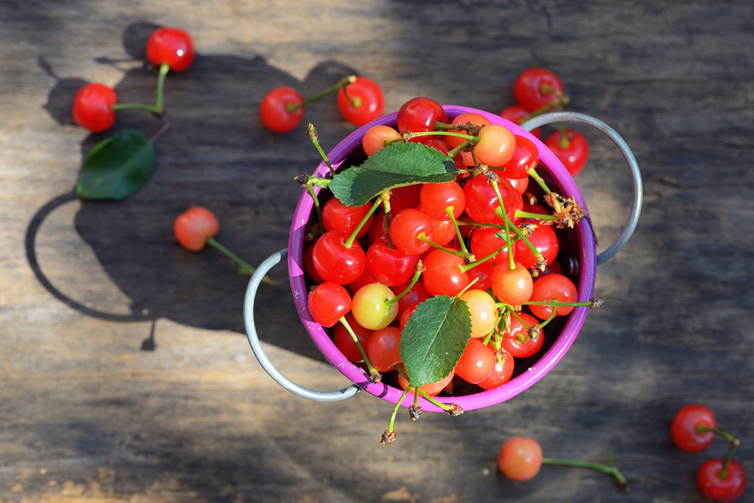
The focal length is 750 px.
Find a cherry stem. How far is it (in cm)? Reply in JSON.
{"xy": [592, 466], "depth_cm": 36.3}
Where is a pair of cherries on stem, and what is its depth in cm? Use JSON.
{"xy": [106, 98], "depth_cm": 36.5}
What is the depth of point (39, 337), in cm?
36.7
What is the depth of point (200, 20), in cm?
38.1
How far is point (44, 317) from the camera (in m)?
0.37
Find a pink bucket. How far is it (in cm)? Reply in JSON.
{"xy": [481, 398], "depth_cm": 27.5}
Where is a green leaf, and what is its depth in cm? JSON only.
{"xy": [391, 172], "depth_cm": 25.3}
